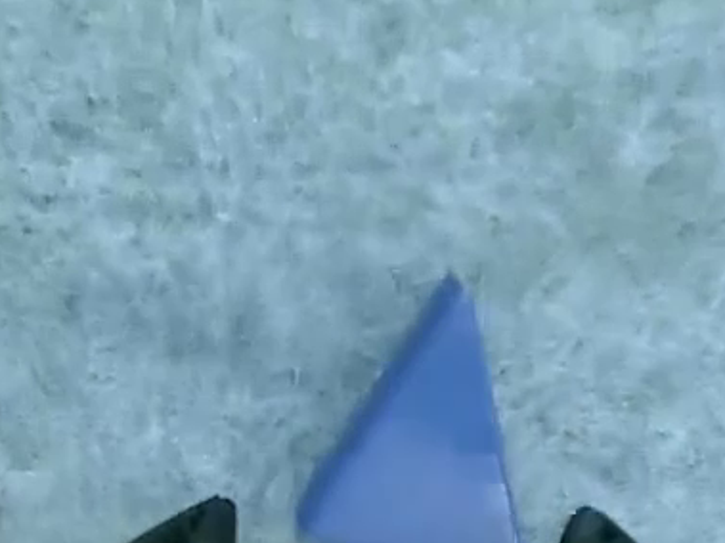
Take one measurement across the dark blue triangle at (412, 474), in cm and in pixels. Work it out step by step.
Physical span ≈ 3.3 cm
Edges: (300, 499), (504, 455)
Apparent span = √((504 - 300)² + (499 - 455)²) = 209 px
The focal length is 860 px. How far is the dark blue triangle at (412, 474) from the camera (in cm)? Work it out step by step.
Distance = focal length · physical span / apparent span = 860 · 3.3 / 209 = 13.6 cm
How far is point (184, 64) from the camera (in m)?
0.119
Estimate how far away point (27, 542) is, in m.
0.152
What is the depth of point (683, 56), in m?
0.117
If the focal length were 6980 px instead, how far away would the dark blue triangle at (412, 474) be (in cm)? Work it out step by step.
Distance = focal length · physical span / apparent span = 6980 · 3.3 / 209 = 110.2 cm
